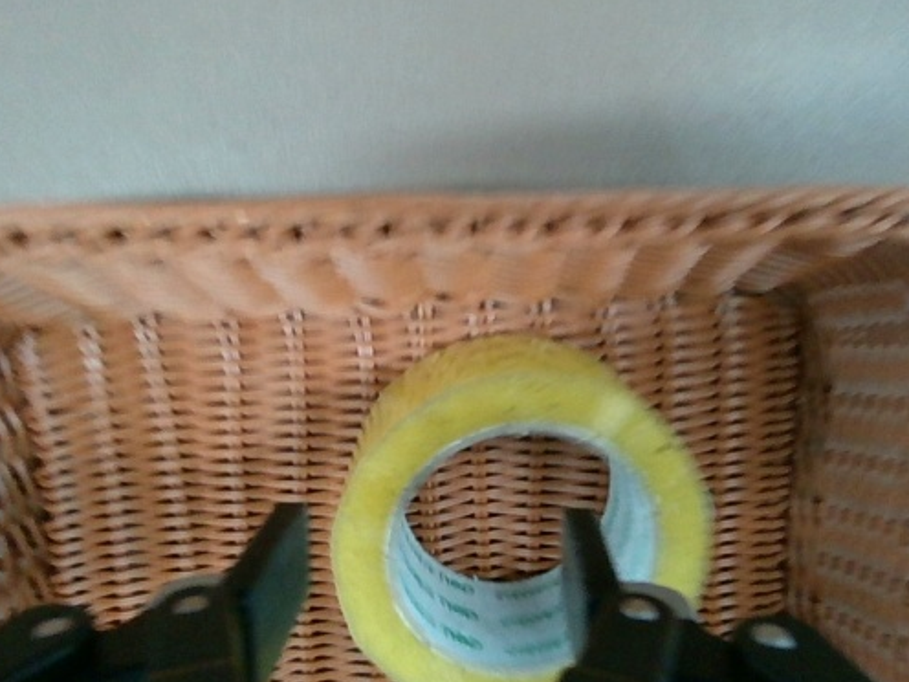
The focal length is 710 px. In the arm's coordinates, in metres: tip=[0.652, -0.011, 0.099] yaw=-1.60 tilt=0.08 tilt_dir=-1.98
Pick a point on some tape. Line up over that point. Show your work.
Tape: at (479, 648)
Going straight down, the gripper lands at: (432, 490)
Offset right in the picture ≈ 0.014 m
Offset up in the picture ≈ -0.055 m
Picture right, in the arm's axes = (cos(yaw), sin(yaw)) = (cos(-1.60), sin(-1.60)) = (-0.029, -1.000)
Picture up, in the arm's axes = (-sin(yaw), cos(yaw)) = (1.000, -0.029)
Move = offset right × picture right + offset up × picture up = 0.014 × (-0.029, -1.000) + (-0.055) × (1.000, -0.029) = (-0.055, -0.012) m
Target = tip + move = (0.652, -0.011) + (-0.055, -0.012) = (0.597, -0.023) m
Distance to move = √((-0.055)² + (-0.012)²) = 0.056 m
Already lined up (within 0.02 m)? 0.056 ≥ 0.02, so no
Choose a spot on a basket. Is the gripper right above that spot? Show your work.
Basket: at (120, 376)
Going straight down, the gripper lands at: (432, 490)
Offset right in the picture ≈ -0.107 m
Offset up in the picture ≈ 0.027 m
Picture right, in the arm's axes = (cos(yaw), sin(yaw)) = (cos(-1.60), sin(-1.60)) = (-0.029, -1.000)
Picture up, in the arm's axes = (-sin(yaw), cos(yaw)) = (1.000, -0.029)
Move = offset right × picture right + offset up × picture up = -0.107 × (-0.029, -1.000) + 0.027 × (1.000, -0.029) = (0.030, 0.106) m
Target = tip + move = (0.652, -0.011) + (0.030, 0.106) = (0.682, 0.095) m
Distance to move = √(0.030² + 0.106²) = 0.110 m
Lined up (within 0.02 m)? 0.110 ≥ 0.02, so no
